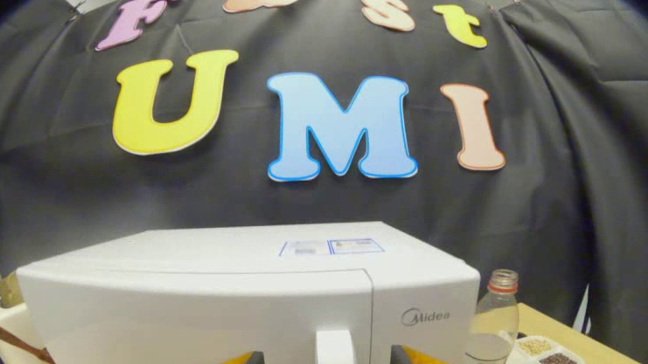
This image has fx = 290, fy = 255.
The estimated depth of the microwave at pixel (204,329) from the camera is 0.14 m.
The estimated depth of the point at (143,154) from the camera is 0.57 m.
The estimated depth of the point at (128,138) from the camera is 0.57 m.
